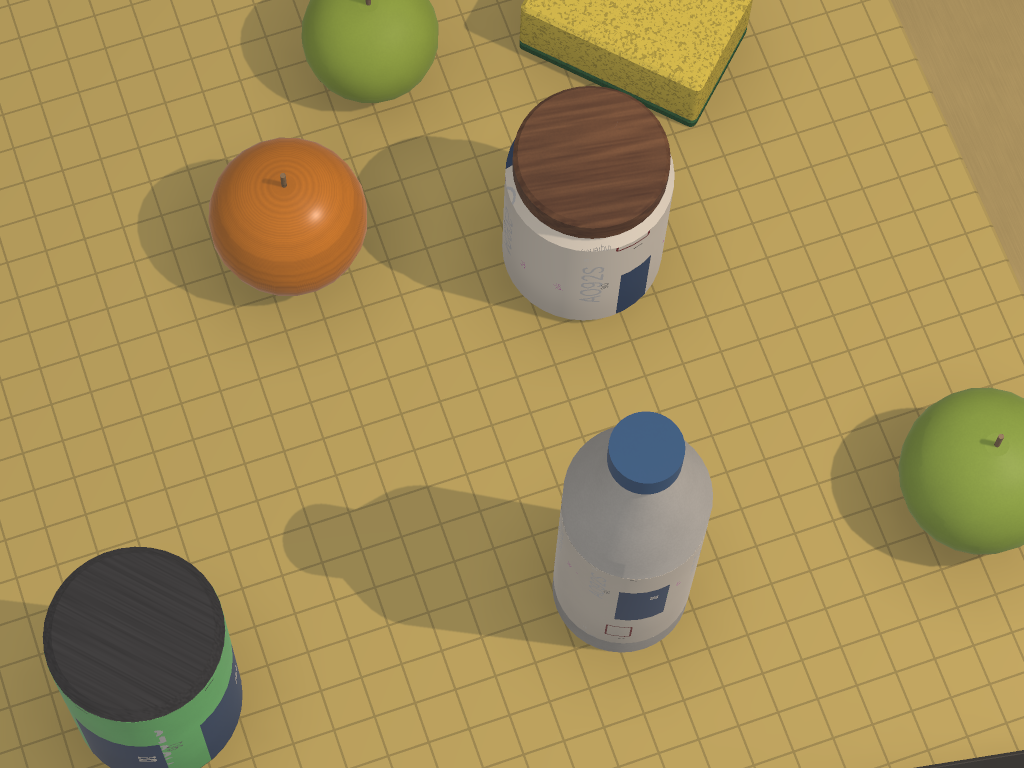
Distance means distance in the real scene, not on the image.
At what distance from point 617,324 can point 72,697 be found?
0.33 m

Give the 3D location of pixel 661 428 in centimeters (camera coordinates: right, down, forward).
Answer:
(5.8, 1.7, 108.6)

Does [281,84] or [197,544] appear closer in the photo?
[197,544]

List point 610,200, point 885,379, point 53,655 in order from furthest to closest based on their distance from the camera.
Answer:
point 885,379 > point 610,200 > point 53,655

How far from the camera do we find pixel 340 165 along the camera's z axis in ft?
4.15

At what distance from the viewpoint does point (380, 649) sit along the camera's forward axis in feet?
4.07

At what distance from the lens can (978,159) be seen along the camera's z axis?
2.17 m

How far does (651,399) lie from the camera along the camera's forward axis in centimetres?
128.6

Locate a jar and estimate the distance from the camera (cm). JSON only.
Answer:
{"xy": [586, 202], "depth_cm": 120.8}

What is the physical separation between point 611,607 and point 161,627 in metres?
0.19

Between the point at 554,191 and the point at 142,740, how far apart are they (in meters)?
0.29

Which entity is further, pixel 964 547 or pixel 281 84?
pixel 281 84

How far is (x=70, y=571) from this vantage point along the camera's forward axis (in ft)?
4.10

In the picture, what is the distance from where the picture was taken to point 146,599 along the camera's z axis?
44.56 inches

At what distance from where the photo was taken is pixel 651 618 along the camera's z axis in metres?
1.20

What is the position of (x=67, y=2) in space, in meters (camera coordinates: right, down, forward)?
(-0.217, -0.186, 1.356)

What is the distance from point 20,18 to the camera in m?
1.35

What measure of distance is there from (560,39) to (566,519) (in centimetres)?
28.8
